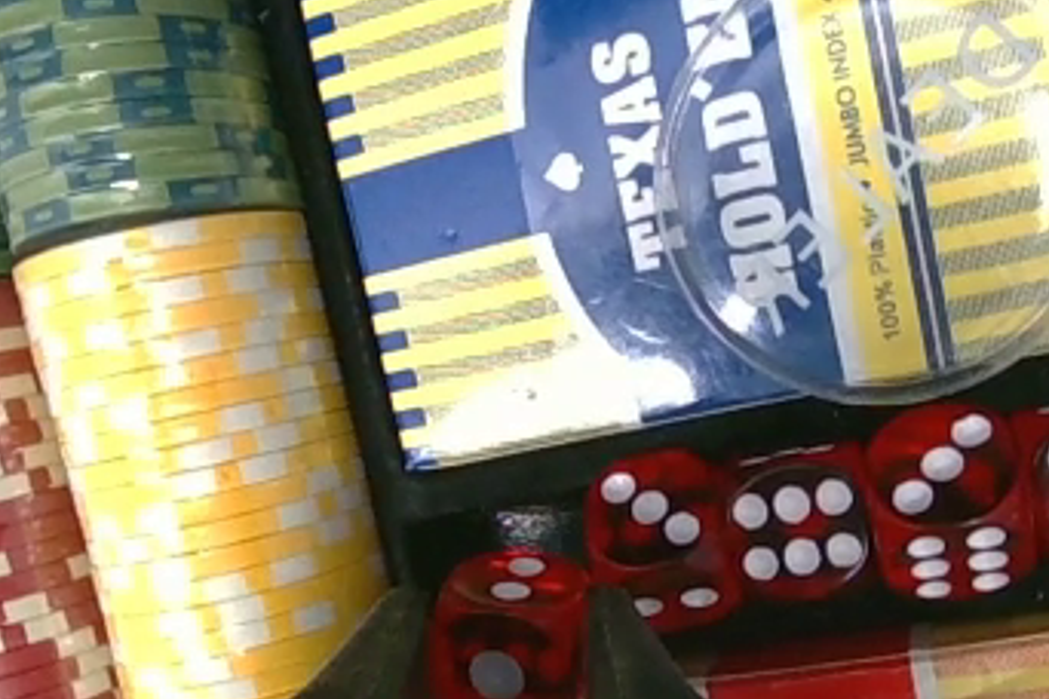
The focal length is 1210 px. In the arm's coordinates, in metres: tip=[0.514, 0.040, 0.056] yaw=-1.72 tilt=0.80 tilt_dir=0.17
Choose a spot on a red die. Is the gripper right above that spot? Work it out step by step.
Red die: pixel (507, 639)
Spot straight below the gripper: (510, 619)
Offset right in the picture ≈ 0.002 m
Offset up in the picture ≈ -0.001 m
Picture right, in the arm's axes = (cos(yaw), sin(yaw)) = (cos(-1.72), sin(-1.72)) = (-0.149, -0.989)
Picture up, in the arm's axes = (-sin(yaw), cos(yaw)) = (0.989, -0.149)
Move = offset right * picture right + offset up * picture up = 0.002 * (-0.149, -0.989) + (-0.001) * (0.989, -0.149) = (-0.001, -0.002) m
Goal = tip + move = (0.514, 0.040) + (-0.001, -0.002) = (0.513, 0.038) m
Distance to move = sqrt((-0.001)^2 + (-0.002)^2) = 0.002 m
Lined up (within 0.02 m)? 0.002 < 0.02, so yes
